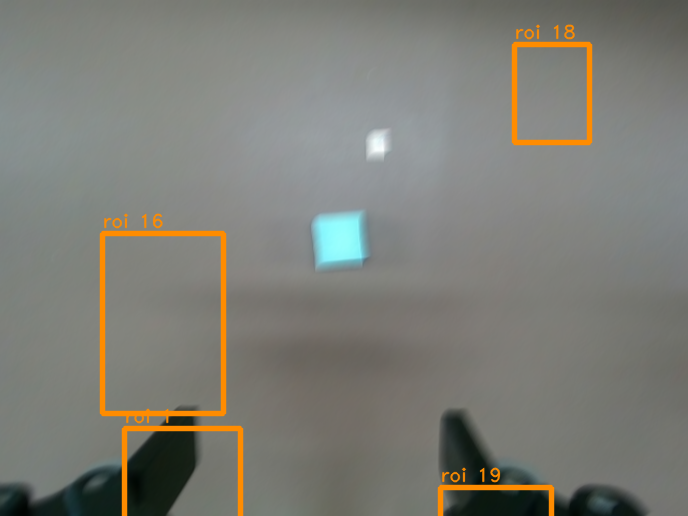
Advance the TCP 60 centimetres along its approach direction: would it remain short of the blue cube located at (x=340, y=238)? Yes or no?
No
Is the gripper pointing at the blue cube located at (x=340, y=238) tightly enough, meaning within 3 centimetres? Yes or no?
No
